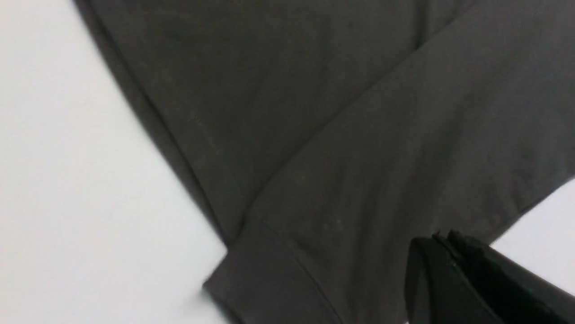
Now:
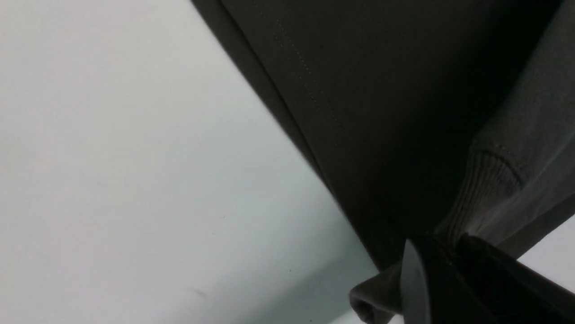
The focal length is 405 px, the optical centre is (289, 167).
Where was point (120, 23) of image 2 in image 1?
[53, 120]
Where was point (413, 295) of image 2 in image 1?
on the gripper
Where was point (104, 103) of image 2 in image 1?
[25, 185]
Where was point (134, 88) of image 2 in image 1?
[56, 173]
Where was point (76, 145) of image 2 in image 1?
out of view
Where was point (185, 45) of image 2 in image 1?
[108, 139]
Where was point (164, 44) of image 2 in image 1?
[89, 137]
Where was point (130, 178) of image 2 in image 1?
[37, 254]
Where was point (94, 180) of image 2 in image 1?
[2, 255]
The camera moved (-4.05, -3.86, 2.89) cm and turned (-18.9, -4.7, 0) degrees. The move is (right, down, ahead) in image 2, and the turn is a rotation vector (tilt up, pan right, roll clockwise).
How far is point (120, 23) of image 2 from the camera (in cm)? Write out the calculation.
In image 1: (53, 120)
Lens distortion: small
Corrected for the turn = (53, 120) rotated by (18.9, 4.7, 0) degrees = (76, -21)
Disparity in x = 76 - 120 = -44 px
Pixels from centre = 76 - 289 = -213 px
Depth = (focal length * move right - pixels from centre * move ahead) / disparity = (405 * (-4.05) - (-213) * 2.89) / (-44) = (-1640.25 - (-615.57)) / (-44) = -1024.68 / (-44) = 23.3 cm
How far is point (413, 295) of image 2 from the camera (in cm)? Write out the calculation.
In image 1: it moves with the camera, so can't triangulate
Depth by eye: about 10.7 cm
